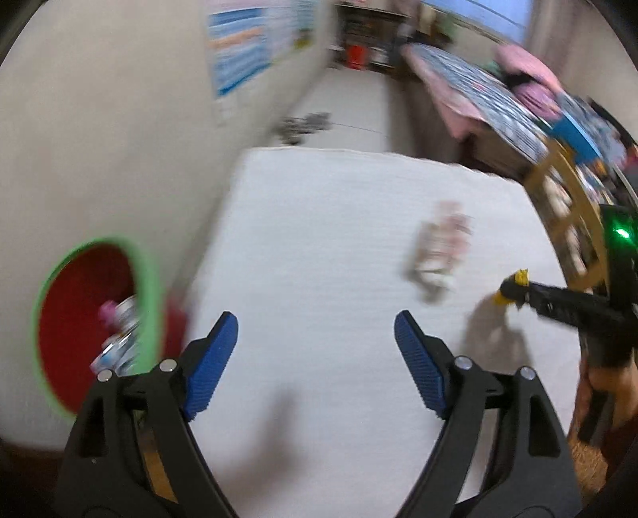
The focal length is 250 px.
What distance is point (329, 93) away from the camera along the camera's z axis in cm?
150.1

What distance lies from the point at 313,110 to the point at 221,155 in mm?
851

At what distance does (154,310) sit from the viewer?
17.4 centimetres

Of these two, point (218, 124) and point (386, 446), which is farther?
point (218, 124)

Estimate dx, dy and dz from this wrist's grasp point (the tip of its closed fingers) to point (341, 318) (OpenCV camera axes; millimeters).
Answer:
(22, 27, 93)

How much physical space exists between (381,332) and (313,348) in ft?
0.213

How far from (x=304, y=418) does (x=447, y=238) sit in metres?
0.234

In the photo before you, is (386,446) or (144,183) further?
(144,183)

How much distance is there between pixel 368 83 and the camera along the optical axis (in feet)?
5.660

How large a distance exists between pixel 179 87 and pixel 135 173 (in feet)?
0.774

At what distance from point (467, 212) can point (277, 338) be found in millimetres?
308

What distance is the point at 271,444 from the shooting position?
0.511 feet

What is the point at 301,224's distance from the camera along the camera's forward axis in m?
0.278

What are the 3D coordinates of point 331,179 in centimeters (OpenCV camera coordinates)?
(1.8, -9.6, 31.9)

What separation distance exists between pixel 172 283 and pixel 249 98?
70.8cm

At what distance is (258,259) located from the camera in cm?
25.1

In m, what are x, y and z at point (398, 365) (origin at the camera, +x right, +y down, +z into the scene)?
(0.074, 0.105, 0.200)

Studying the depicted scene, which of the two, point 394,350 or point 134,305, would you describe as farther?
point 134,305

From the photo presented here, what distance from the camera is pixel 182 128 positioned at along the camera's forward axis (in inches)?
19.31

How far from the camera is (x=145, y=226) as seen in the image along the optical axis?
46.2 centimetres

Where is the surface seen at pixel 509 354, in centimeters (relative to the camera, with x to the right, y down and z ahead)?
(22.1, 11.9, 20.1)

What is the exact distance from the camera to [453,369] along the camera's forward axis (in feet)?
0.217

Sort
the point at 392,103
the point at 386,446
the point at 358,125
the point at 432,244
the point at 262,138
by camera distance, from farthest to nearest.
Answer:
the point at 392,103 > the point at 358,125 > the point at 262,138 > the point at 432,244 > the point at 386,446

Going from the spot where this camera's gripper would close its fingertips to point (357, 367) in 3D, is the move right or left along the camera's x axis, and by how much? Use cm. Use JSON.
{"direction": "right", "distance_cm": 3.5}

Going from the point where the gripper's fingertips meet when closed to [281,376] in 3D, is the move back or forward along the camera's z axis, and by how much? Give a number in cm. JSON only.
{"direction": "forward", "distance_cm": 6.0}

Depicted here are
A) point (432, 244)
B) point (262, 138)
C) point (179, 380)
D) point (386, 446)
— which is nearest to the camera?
point (179, 380)

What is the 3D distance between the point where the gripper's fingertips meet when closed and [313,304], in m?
0.100
